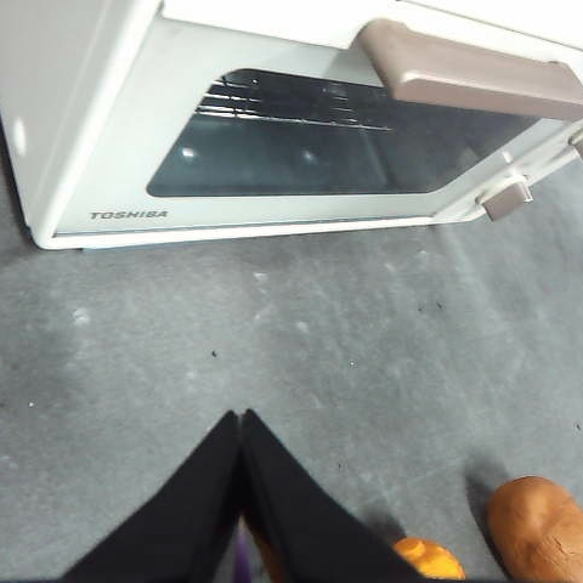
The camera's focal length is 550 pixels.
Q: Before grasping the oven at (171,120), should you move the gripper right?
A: no
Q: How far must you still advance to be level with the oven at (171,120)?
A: 11.7 centimetres
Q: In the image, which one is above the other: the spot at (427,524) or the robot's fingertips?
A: the robot's fingertips
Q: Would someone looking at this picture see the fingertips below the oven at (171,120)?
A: yes
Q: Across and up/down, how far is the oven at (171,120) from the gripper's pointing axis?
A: 2.8 centimetres to the left and 5.8 centimetres up
